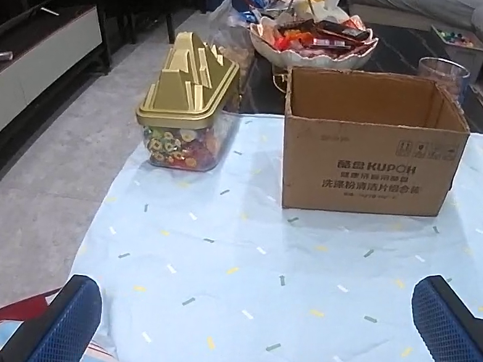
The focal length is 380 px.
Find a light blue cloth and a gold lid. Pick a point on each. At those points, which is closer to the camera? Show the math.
Light blue cloth: pixel (252, 315), depth ≈ 39.9 cm
Gold lid: pixel (197, 78), depth ≈ 56.0 cm
Depths: 39.9 < 56.0
Closer to the camera: light blue cloth
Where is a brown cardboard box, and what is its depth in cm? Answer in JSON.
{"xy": [369, 142], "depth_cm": 44.1}
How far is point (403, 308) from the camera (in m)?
0.398
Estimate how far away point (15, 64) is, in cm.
117.1
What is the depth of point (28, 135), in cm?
140.2
